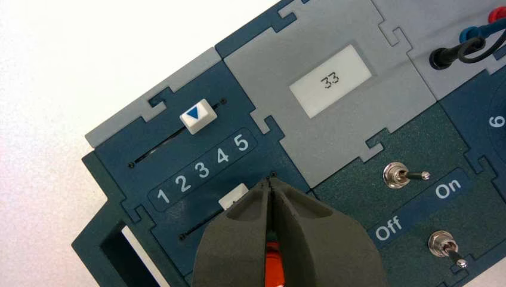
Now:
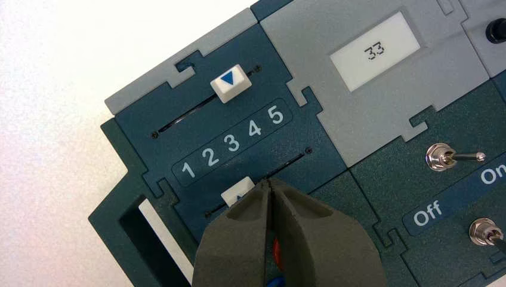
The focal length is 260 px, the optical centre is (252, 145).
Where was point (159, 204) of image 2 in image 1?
[137, 228]
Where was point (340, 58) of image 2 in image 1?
[299, 88]
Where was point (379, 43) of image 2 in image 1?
[334, 73]
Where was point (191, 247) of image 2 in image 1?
[168, 267]
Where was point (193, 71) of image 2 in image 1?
[164, 106]
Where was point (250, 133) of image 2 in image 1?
[219, 160]
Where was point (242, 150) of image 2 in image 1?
[212, 176]
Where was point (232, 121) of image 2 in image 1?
[201, 150]
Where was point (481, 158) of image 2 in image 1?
[426, 177]
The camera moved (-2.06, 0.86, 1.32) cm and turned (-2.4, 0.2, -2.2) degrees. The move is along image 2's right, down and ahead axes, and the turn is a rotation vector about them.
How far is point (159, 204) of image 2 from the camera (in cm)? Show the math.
In image 1: (137, 228)
Lens distortion: small
Corrected for the turn = (137, 228) rotated by (2.4, -0.2, 2.2) degrees = (134, 212)
Parallax in x = 134 - 159 = -25 px
Pixels from centre = 134 - 252 = -118 px
Depth = (focal length * move right - pixels from centre * move ahead) / parallax = (260 * (-2.06) - (-118) * 1.32) / (-25) = (-535.6 - (-155.76)) / (-25) = -379.84 / (-25) = 15.2 cm
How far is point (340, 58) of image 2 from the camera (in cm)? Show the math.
In image 1: (299, 88)
Lens distortion: small
Corrected for the turn = (299, 88) rotated by (2.4, -0.2, 2.2) degrees = (301, 78)
Parallax in x = 301 - 340 = -39 px
Pixels from centre = 301 - 252 = 49 px
Depth = (focal length * move right - pixels from centre * move ahead) / parallax = (260 * (-2.06) - 49 * 1.32) / (-39) = (-535.6 - 64.68) / (-39) = -600.28 / (-39) = 15.4 cm
